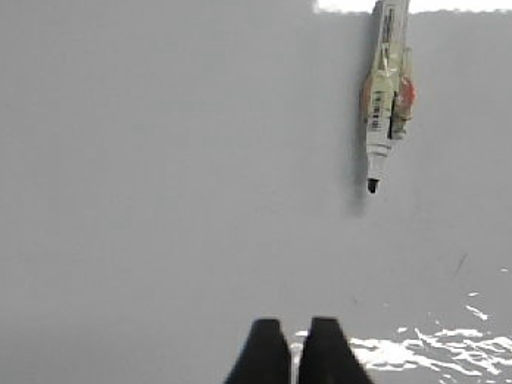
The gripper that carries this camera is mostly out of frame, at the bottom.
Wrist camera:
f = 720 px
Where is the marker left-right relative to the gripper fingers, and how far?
Maybe 6 cm right.
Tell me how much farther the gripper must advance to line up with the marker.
29 cm.
